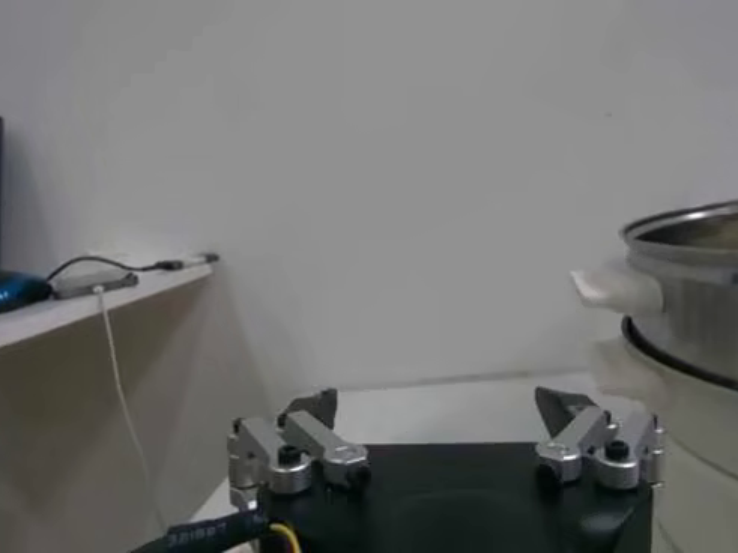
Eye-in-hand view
Question: Depth of the spot at pixel column 644, row 89 from the viewer? No need to be exact.
Answer: 568 mm

Question: Depth of the spot at pixel column 298, row 256 from the viewer? No need to be exact.
Answer: 714 mm

Question: Depth of the spot at pixel column 490, row 420 from the viewer? No need to be exact.
Answer: 555 mm

Question: Depth of the spot at pixel column 656, row 78 from the viewer? No need to be exact.
Answer: 563 mm

Question: Depth of the spot at pixel column 149, row 134 from the viewer? No need to be exact.
Answer: 735 mm

